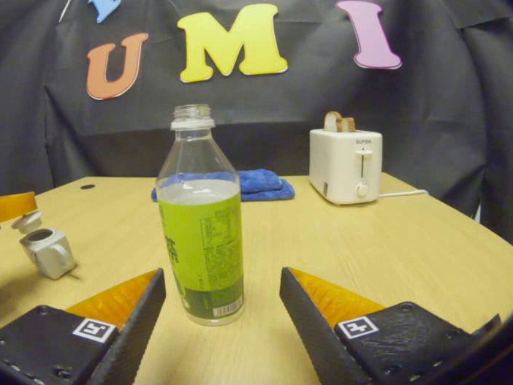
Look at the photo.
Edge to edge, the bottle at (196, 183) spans 5.6 centimeters.
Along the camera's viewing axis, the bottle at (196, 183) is 15.2 centimeters out.
